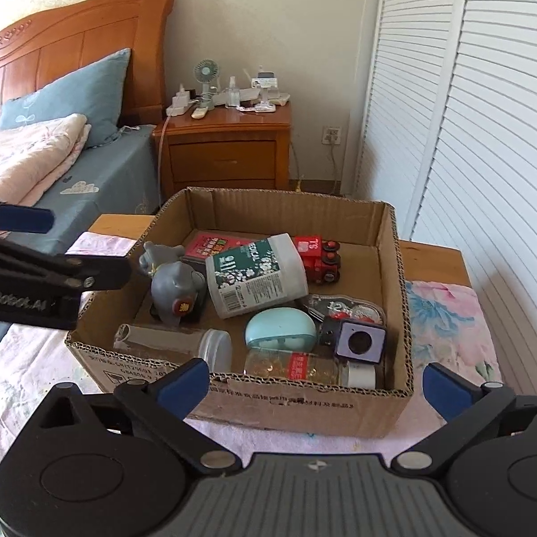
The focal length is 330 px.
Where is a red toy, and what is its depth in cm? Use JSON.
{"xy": [319, 255], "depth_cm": 33.6}
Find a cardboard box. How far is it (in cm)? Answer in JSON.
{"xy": [364, 226], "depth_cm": 39.4}
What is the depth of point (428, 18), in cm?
60.9
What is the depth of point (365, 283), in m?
0.358
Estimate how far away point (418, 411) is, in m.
0.261
